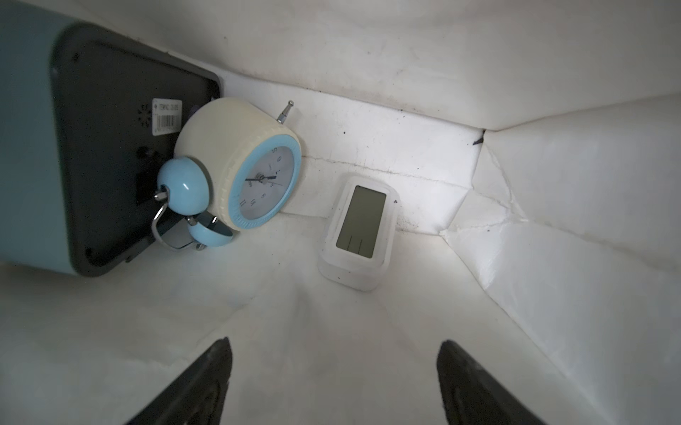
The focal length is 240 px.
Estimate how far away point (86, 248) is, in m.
0.10
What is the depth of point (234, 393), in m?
0.11
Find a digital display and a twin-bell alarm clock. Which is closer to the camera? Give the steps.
Digital display: at (358, 235), depth ~ 18.6 cm
Twin-bell alarm clock: at (228, 179), depth ~ 14.6 cm
Compare the depths: 14.6 < 18.6
Answer: twin-bell alarm clock
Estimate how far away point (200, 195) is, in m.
0.14
